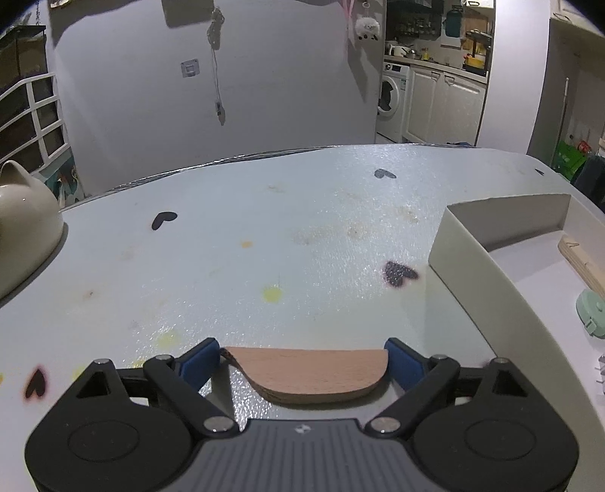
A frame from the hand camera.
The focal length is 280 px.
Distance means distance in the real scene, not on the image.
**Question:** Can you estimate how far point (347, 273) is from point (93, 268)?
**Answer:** 22.3 cm

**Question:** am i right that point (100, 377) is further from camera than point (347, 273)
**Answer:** Nope

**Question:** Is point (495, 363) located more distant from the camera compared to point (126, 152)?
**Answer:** Nope

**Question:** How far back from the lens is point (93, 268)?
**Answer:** 20.6 cm

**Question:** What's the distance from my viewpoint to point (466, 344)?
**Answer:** 15.6 cm

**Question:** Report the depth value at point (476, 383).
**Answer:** 8.2 cm

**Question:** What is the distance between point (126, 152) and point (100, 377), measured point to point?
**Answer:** 96.4 cm

